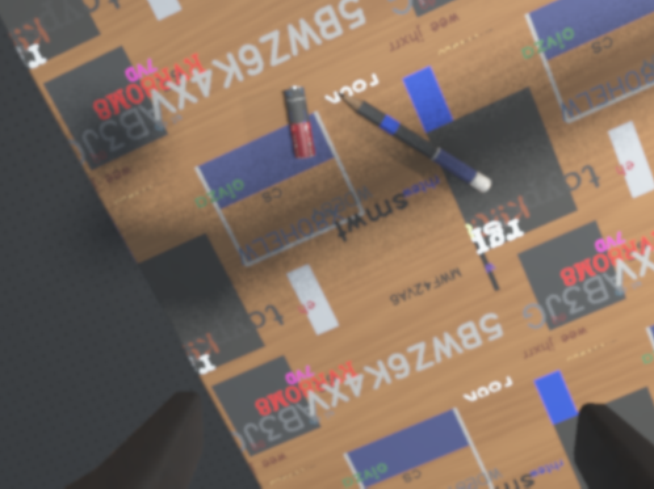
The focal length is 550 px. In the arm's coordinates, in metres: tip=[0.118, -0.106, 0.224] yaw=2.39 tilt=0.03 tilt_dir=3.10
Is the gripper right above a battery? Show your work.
Battery: pixel (300, 122)
Where the gripper would land: (356, 171)
Gap right in the picture ≈ -0.041 m
Gap up in the picture ≈ 0.037 m
Picture right, in the arm's axes = (cos(yaw), sin(yaw)) = (cos(2.39), sin(2.39)) = (-0.731, 0.683)
Picture up, in the arm's axes = (-sin(yaw), cos(yaw)) = (-0.683, -0.731)
Move = gap right * picture right + gap up * picture up = -0.041 * (-0.731, 0.683) + 0.037 * (-0.683, -0.731) = (0.005, -0.055) m
Goal = tip + move = (0.118, -0.106) + (0.005, -0.055) = (0.123, -0.161) m
Distance to move = sqrt(0.005^2 + (-0.055)^2) = 0.055 m
Lined up (within 0.02 m)? 0.055 >= 0.02, so no
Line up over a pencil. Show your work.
Pencil: pixel (418, 143)
Where the gripper would land: (356, 171)
Gap right in the picture ≈ 0.044 m
Gap up in the picture ≈ 0.023 m
Picture right, in the arm's axes = (cos(yaw), sin(yaw)) = (cos(2.39), sin(2.39)) = (-0.731, 0.683)
Picture up, in the arm's axes = (-sin(yaw), cos(yaw)) = (-0.683, -0.731)
Move = gap right * picture right + gap up * picture up = 0.044 * (-0.731, 0.683) + 0.023 * (-0.683, -0.731) = (-0.048, 0.013) m
Goal = tip + move = (0.118, -0.106) + (-0.048, 0.013) = (0.070, -0.093) m
Distance to move = sqrt((-0.048)^2 + 0.013^2) = 0.050 m
Already lined up (within 0.02 m)? 0.050 >= 0.02, so no
